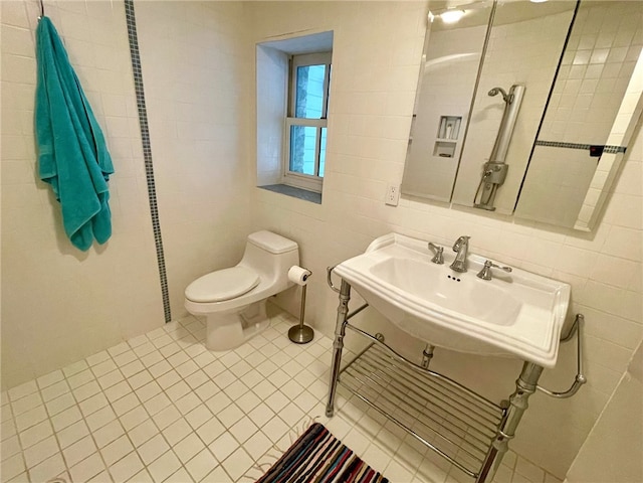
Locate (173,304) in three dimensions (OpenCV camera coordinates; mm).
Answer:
(-1002, 425, 1970)

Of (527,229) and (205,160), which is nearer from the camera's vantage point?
(527,229)

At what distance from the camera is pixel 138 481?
1.12 m

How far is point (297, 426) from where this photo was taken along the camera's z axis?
1368 mm

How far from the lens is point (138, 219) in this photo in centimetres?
165

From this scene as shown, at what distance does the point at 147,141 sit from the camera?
61.9 inches

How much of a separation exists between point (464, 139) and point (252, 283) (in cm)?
132

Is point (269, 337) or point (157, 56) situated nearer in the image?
point (157, 56)

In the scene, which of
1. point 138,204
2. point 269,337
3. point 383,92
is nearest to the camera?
point 383,92

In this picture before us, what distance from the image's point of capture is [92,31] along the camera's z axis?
4.23ft

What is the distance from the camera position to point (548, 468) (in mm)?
1261

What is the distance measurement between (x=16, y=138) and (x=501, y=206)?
1985 mm

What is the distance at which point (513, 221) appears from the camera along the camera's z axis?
113 cm

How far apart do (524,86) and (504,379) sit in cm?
118

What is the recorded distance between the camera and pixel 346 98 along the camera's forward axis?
1.46 meters

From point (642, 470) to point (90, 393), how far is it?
1959mm

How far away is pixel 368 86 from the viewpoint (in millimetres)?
1376

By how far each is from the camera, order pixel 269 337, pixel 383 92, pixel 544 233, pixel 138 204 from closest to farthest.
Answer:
pixel 544 233, pixel 383 92, pixel 138 204, pixel 269 337

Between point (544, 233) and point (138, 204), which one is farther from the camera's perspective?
point (138, 204)

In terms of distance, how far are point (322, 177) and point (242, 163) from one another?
22.4 inches

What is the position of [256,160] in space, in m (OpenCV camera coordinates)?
(-0.46, -0.57, 2.07)

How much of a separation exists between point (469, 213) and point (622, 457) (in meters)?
0.92

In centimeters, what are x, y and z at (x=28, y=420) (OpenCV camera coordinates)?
(-131, 80, 131)
